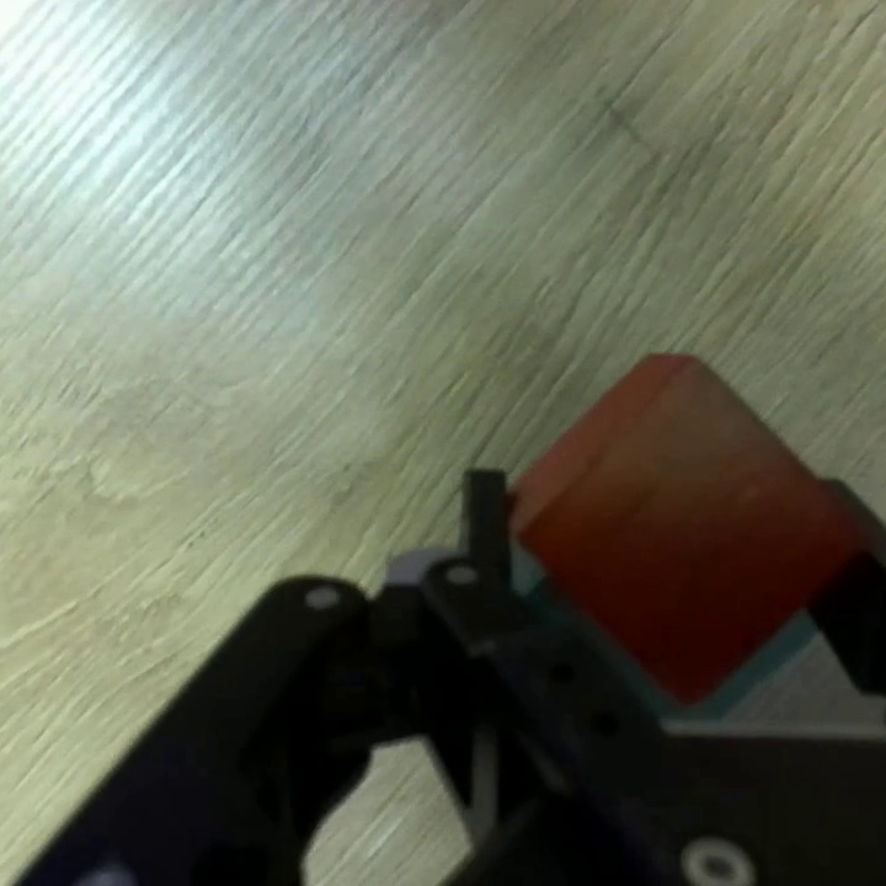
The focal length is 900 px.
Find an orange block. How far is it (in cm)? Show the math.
Location: (690, 537)
Opposite edges: (578, 423), (778, 628)
Apparent span = sqrt((778 - 578)^2 + (628 - 423)^2) = 286 px
True span ≈ 4.6 cm
Distance from the camera = focal length * true span / apparent span = 900 * 4.6 / 286 = 14.5 cm
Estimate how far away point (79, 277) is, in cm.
21.2
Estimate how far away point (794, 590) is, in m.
0.143
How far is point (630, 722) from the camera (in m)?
0.089
